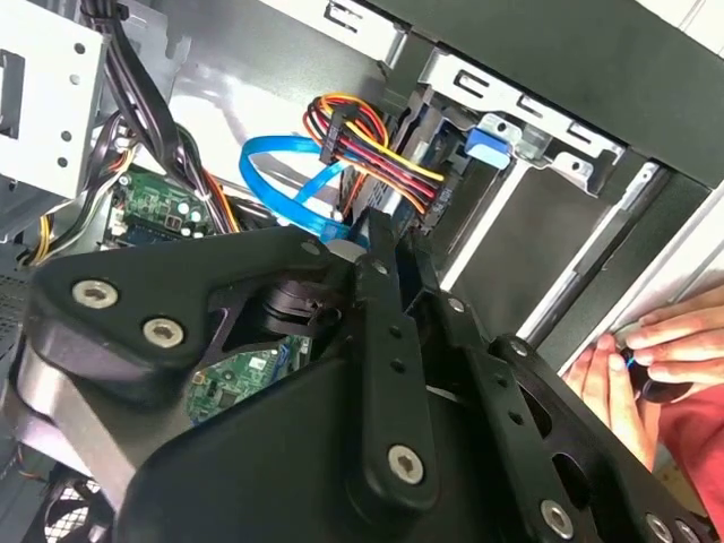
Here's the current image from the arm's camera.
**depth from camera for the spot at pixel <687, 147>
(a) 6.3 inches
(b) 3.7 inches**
(a) 6.3 inches

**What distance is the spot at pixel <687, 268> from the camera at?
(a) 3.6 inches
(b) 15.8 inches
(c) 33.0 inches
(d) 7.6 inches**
(b) 15.8 inches

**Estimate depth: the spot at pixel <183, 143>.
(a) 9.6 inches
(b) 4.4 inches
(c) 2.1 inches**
(a) 9.6 inches

